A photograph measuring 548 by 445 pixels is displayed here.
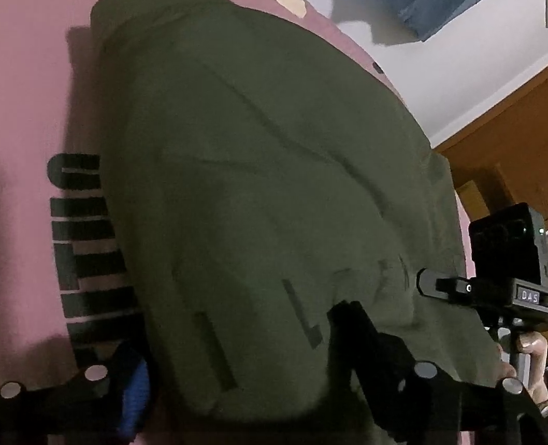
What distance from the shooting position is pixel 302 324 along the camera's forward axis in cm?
9.5

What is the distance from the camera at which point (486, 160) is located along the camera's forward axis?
1.663 m

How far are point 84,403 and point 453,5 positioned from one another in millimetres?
1123

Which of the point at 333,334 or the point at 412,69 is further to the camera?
the point at 412,69

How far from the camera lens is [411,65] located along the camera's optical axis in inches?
43.77

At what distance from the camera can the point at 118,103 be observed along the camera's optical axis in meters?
0.109

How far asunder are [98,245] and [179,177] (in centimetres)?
4.7

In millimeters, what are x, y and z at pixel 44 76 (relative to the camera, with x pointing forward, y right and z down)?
(127, -125, -81)

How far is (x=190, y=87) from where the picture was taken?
11.6 centimetres

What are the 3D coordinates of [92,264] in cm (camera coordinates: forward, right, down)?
(10.7, -7.0, 1.6)

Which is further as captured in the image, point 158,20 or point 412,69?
point 412,69

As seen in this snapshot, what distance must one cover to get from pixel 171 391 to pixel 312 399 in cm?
4.3

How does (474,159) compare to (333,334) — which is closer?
(333,334)

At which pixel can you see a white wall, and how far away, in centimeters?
(491, 51), 114.2 centimeters

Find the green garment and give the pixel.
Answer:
(257, 171)

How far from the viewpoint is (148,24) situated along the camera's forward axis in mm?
125

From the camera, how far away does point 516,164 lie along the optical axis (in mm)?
1512

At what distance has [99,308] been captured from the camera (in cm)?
10.2

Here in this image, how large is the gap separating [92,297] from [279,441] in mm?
82
